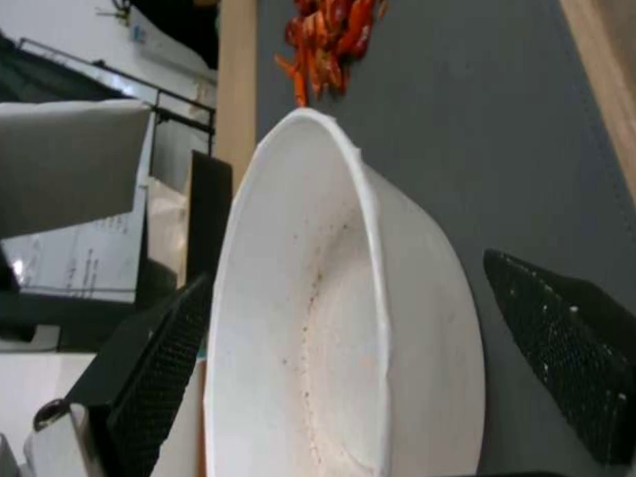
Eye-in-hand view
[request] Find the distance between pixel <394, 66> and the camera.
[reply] Approx. 0.284 m
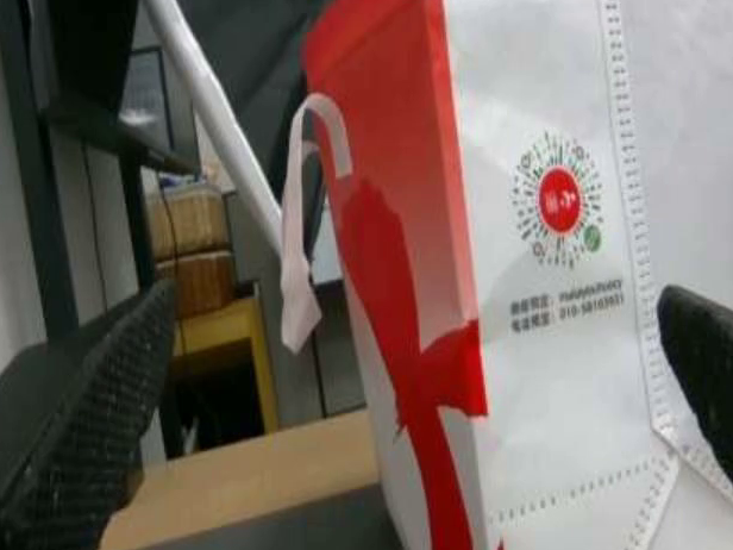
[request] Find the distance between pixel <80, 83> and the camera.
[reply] Approx. 0.880 m
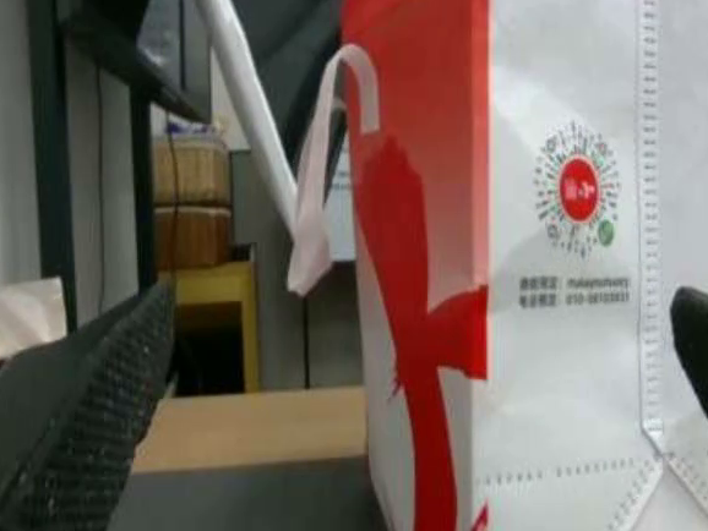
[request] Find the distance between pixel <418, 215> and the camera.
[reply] Approx. 0.293 m
